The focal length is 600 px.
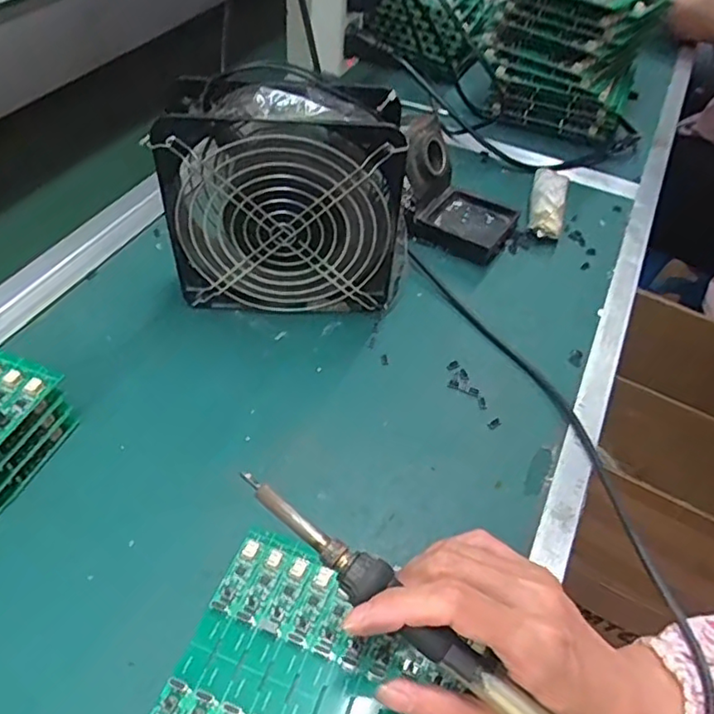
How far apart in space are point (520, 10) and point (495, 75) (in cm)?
6.1

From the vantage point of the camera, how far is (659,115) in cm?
65.2

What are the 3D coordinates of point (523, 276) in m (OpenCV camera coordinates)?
(0.136, -0.066, 0.496)

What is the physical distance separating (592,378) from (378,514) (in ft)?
0.614

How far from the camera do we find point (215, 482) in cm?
35.9

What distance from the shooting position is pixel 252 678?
28.8cm

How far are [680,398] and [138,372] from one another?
948mm

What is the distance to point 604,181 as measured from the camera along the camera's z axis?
1.972 ft

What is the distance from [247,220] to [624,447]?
3.324ft

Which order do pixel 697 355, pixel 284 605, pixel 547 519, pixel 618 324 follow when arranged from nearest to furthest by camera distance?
pixel 284 605 < pixel 547 519 < pixel 618 324 < pixel 697 355

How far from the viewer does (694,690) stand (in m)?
0.279

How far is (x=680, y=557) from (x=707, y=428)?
41.5 centimetres

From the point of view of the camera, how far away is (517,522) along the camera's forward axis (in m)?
0.354

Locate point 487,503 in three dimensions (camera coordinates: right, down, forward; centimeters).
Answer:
(7.8, 8.8, 36.3)

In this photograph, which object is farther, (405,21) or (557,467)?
(405,21)

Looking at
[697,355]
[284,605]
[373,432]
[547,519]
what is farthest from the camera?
[697,355]

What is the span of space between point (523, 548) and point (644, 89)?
57.0 centimetres

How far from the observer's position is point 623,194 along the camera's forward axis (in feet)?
1.938

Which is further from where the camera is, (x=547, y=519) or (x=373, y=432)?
(x=373, y=432)

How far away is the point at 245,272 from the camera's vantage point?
420mm

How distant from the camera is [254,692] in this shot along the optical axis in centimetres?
28.4

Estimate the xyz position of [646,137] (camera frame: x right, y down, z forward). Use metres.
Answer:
(0.296, -0.225, 0.618)

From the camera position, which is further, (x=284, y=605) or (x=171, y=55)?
(x=171, y=55)
